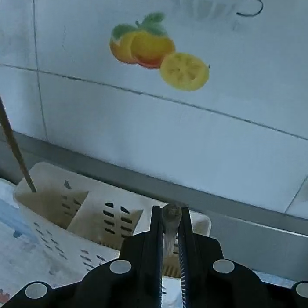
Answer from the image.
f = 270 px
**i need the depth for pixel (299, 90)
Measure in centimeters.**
It's about 21.1 centimeters away.

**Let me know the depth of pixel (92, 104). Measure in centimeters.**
It's about 29.6 centimeters away.

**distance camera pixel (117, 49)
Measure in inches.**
It's 9.7 inches away.

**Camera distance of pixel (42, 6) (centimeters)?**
23.9 centimeters or so.

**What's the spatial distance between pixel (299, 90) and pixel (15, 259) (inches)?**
Around 16.0 inches.

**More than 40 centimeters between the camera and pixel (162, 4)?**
no

